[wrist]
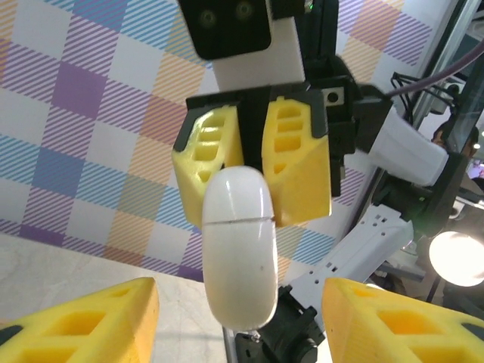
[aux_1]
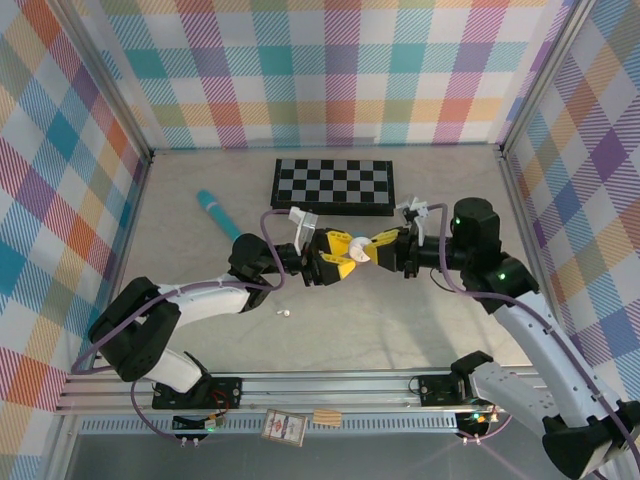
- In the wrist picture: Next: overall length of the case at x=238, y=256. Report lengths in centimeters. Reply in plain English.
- It's about 4.8 cm long.
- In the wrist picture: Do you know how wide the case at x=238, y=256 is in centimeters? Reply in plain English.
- Somewhere near 2.2 cm.
